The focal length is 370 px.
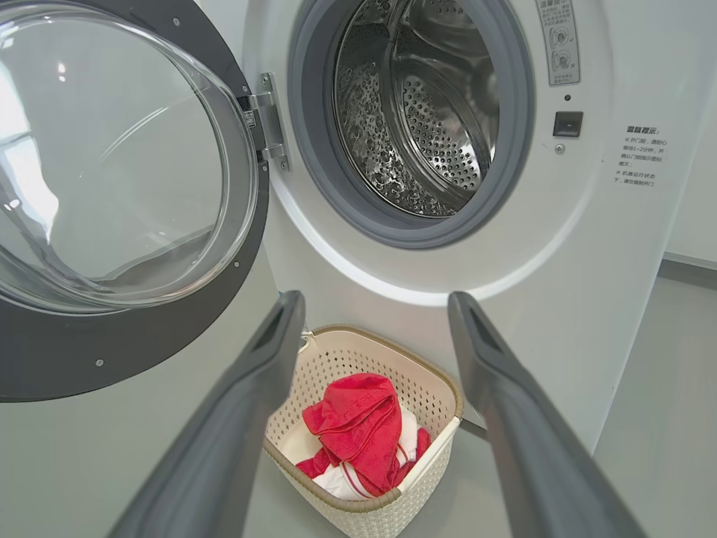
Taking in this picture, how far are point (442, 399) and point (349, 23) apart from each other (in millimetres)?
527

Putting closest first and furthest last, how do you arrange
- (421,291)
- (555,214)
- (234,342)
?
(555,214) → (421,291) → (234,342)

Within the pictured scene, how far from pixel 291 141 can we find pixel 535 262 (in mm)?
381

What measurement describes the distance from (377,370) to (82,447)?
58.9 cm

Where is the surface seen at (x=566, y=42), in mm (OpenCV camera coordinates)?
(174, -190, 312)

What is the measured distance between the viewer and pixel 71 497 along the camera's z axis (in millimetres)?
571

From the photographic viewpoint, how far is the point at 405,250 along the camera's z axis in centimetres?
52.2

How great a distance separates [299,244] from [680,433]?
0.696 m

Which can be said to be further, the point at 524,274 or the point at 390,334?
the point at 390,334

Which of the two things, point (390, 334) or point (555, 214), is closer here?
point (555, 214)

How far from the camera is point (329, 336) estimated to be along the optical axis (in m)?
0.637

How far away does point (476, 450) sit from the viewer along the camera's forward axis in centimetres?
56.7

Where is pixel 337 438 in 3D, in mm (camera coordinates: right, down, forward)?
(-30, 241, 499)

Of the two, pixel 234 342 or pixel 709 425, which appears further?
pixel 234 342

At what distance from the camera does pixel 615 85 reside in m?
0.292

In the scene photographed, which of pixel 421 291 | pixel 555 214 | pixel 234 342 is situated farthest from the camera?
pixel 234 342

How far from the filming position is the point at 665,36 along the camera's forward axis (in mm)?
260

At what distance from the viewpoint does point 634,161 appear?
302 mm

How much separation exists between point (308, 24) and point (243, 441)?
0.535 metres

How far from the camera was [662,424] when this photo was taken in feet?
1.832

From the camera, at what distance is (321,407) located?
56.3 cm

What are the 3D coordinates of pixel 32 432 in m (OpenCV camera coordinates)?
(-0.677, 0.337, 0.707)

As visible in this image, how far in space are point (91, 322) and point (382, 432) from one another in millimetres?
375
